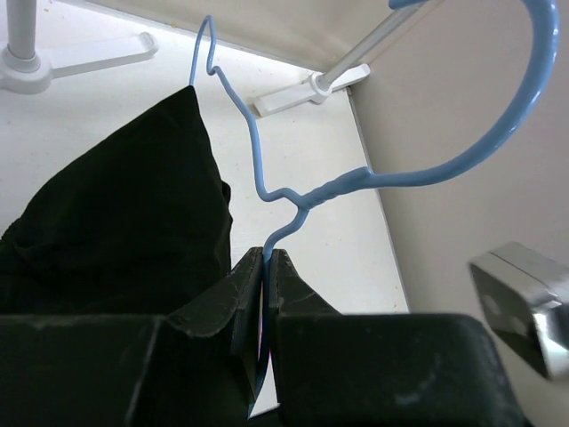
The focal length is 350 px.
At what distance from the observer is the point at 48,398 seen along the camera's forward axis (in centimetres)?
2.9

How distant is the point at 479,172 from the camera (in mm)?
639

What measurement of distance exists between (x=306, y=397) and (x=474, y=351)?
16 mm

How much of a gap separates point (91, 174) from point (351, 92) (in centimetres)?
71.2

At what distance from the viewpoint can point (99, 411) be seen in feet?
0.093

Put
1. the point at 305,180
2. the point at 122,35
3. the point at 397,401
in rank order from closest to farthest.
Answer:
the point at 397,401 < the point at 122,35 < the point at 305,180

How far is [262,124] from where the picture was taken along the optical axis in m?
0.631

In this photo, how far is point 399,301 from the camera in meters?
0.699

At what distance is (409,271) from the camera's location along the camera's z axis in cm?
74.1

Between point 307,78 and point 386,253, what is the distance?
40.0 centimetres

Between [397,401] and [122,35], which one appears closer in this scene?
[397,401]

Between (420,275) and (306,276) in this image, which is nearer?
(306,276)

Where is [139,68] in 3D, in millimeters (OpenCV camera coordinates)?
(-224, -228, 522)

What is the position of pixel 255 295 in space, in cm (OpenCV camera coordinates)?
(-0.9, 2.3, 10.3)

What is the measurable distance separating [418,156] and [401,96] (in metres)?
0.142

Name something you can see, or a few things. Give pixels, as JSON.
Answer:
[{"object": "hanger", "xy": [338, 183]}]

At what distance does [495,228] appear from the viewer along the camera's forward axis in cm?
62.0

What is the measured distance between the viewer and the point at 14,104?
413 millimetres
